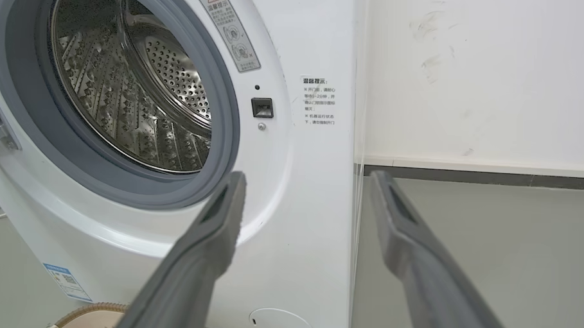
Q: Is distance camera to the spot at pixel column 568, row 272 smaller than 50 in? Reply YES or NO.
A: YES
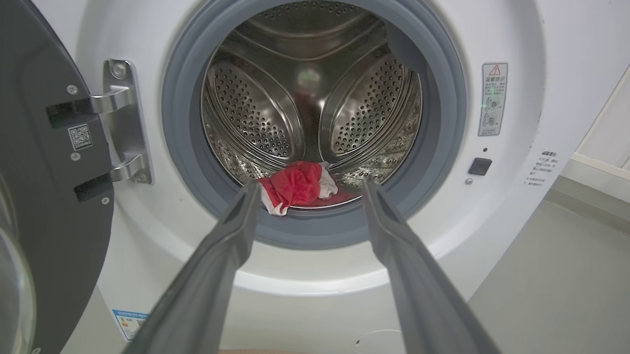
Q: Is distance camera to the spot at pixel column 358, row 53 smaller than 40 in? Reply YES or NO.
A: YES
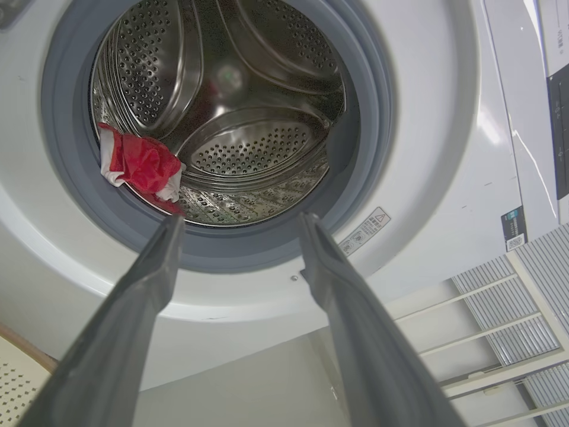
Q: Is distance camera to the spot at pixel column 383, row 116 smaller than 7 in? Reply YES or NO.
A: NO
